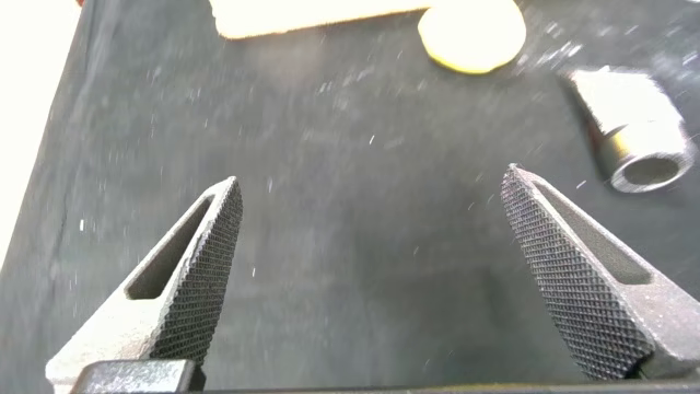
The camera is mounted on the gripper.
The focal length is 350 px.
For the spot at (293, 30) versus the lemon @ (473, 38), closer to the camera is the lemon @ (473, 38).
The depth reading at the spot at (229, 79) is 36 cm.
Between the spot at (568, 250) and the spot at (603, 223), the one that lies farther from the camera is the spot at (603, 223).
